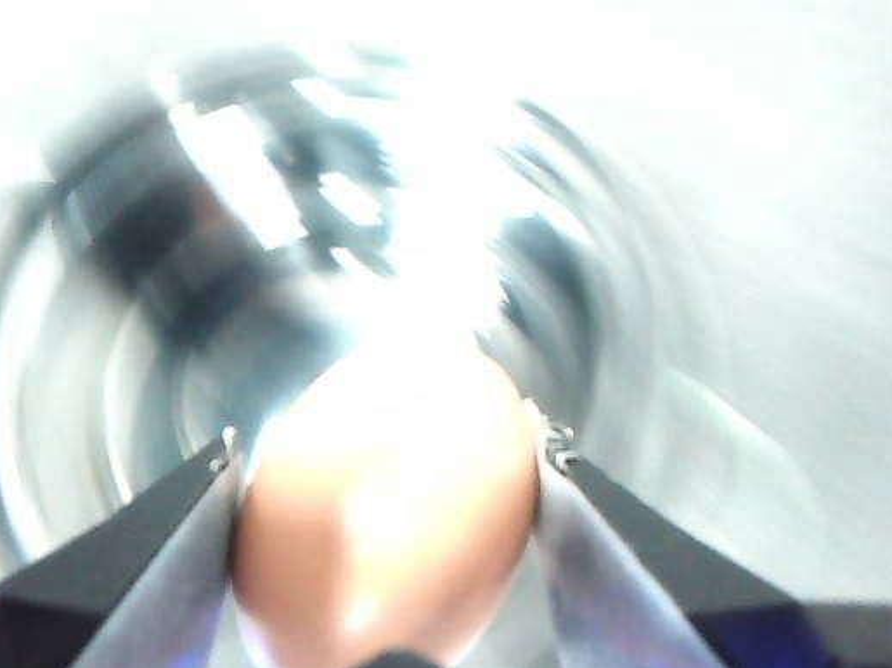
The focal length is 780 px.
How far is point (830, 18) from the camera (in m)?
0.429
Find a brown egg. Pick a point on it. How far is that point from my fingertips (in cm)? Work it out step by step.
Where the fingertips would meet: at (385, 451), depth ~ 13.4 cm
Brown egg: at (385, 518), depth ~ 10.6 cm
Ahead = object depth - fingertip depth = 10.6 - 13.4 = -2.8 cm
Right of the fingertips ~ 0.0 cm
Down from the fingertips ~ 0.4 cm
Total distance = sqrt(ahead**2 + right**2 + down**2) = sqrt((-2.8)**2 + 0.0**2 + 0.4**2) = 2.8 cm
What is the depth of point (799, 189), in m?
0.397
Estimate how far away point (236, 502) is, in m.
0.124
